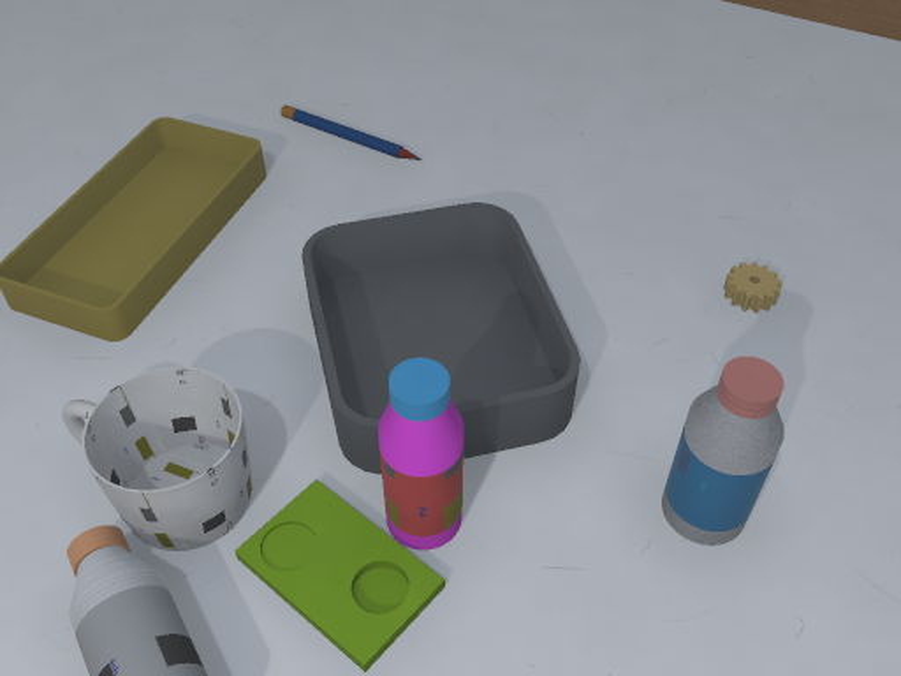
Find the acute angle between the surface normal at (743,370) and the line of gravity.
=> 0°
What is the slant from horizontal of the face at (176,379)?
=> 88°
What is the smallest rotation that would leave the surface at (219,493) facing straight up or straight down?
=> 86°
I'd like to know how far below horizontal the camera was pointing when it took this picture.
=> 47°
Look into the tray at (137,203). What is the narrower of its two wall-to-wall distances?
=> 3.8 inches
